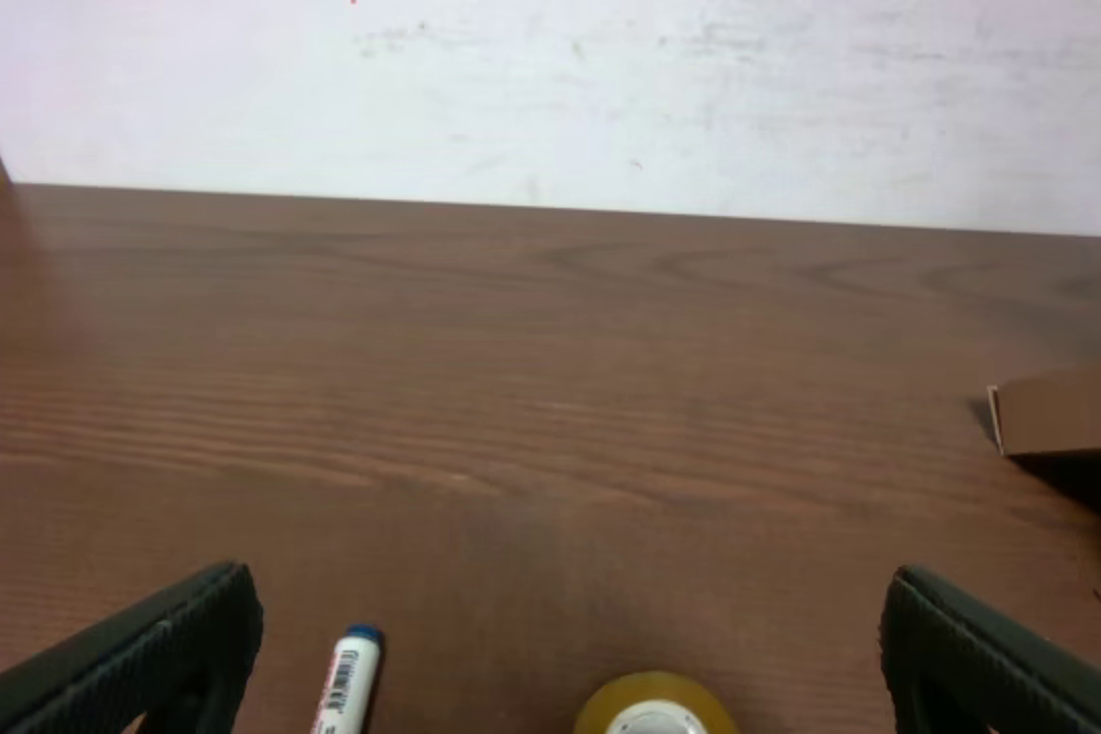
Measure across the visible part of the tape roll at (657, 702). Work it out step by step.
Real size ≈ 4.3 cm
Opposite edges: (588, 702), (718, 702)
Size in pixels = 718 - 588 = 130 px
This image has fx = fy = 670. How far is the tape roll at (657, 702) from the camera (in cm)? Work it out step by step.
Depth = focal length * real size / size in pixels = 670 * 4.3 / 130 = 22.2 cm
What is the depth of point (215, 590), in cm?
8.8
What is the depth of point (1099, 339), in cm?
43.4
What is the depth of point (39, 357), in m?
0.396
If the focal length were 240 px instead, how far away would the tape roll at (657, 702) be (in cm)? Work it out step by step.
Depth = focal length * real size / size in pixels = 240 * 4.3 / 130 = 7.9 cm
